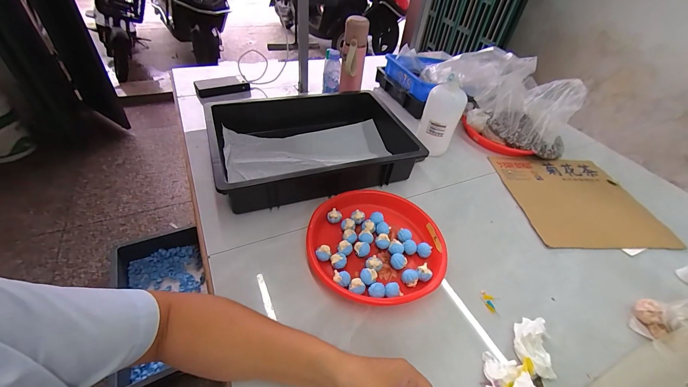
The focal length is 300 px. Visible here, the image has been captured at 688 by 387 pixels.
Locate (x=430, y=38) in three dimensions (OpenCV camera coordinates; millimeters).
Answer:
(752, -1345, 2566)

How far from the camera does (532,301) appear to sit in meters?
0.52

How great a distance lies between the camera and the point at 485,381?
415mm

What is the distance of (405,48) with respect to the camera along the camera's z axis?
1025 mm

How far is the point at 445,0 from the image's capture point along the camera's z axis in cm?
229.2

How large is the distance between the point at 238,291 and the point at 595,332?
59.3 cm

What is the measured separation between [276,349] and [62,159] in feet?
6.24

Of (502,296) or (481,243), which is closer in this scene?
(502,296)

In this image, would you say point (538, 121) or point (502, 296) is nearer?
point (502, 296)

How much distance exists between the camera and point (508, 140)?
0.83 metres

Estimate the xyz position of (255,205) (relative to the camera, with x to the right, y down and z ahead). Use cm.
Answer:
(-17.4, 2.4, 58.1)

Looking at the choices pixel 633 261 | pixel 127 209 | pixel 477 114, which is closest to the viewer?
pixel 633 261

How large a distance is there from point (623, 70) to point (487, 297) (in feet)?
6.59

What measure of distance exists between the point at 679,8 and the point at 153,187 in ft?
9.39

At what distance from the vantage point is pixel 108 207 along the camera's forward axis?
1418 mm

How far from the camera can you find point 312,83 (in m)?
1.20

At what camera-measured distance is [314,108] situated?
78.5 cm

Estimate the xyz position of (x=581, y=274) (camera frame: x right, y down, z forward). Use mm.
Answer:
(456, 155, 567)

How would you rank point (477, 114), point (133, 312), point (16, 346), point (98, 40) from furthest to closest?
1. point (98, 40)
2. point (477, 114)
3. point (133, 312)
4. point (16, 346)

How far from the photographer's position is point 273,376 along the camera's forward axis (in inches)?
14.40

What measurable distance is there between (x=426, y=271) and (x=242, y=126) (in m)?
0.56

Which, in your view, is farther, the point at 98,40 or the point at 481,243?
the point at 98,40

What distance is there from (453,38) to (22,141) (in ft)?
9.07
